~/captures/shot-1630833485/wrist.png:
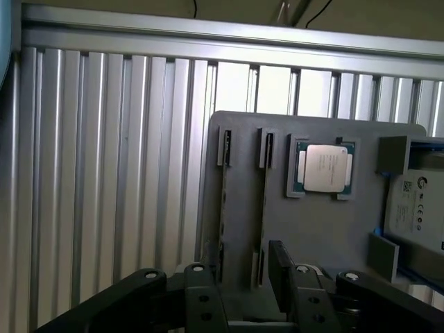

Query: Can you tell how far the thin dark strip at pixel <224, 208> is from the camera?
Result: 25.4 centimetres
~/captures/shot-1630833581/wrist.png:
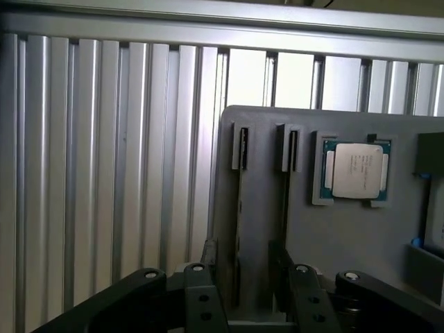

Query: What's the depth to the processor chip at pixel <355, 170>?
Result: 20.8 centimetres
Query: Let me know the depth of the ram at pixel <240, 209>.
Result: 21.9 centimetres
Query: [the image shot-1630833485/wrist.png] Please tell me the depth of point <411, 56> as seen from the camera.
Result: 26.4 centimetres
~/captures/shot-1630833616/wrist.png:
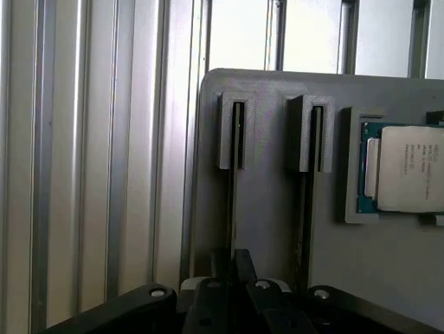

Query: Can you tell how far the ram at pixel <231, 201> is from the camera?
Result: 16.8 centimetres
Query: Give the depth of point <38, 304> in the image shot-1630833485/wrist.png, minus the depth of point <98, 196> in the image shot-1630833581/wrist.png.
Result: 3.9 centimetres
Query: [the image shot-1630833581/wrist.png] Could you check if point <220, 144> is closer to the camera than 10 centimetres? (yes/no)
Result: no
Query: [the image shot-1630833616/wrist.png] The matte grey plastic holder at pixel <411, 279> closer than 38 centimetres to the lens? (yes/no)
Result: yes
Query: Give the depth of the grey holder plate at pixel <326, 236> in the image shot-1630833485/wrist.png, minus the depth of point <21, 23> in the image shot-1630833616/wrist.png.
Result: 9.4 centimetres
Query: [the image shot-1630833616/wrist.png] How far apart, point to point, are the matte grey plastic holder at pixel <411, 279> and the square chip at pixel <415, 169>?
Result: 6.2 centimetres
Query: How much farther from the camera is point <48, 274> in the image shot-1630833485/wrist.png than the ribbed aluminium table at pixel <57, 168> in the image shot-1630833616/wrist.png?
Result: 8.9 centimetres
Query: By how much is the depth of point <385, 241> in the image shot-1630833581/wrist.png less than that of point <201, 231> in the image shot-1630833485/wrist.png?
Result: 3.9 centimetres
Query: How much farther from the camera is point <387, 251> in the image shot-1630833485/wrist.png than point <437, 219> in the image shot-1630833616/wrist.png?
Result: 6.0 centimetres
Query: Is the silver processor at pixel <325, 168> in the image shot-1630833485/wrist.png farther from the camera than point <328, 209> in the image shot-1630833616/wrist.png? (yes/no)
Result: yes
